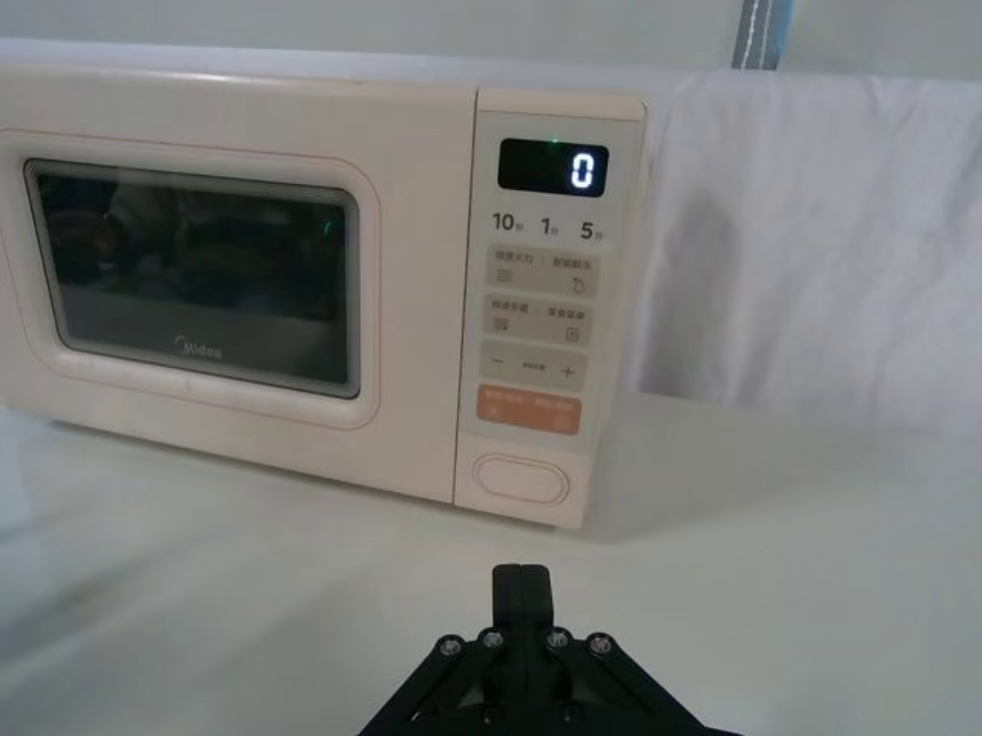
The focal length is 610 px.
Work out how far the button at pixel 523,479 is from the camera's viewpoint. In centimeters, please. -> approx. 36.2 cm
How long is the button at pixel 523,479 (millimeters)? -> approx. 57 mm
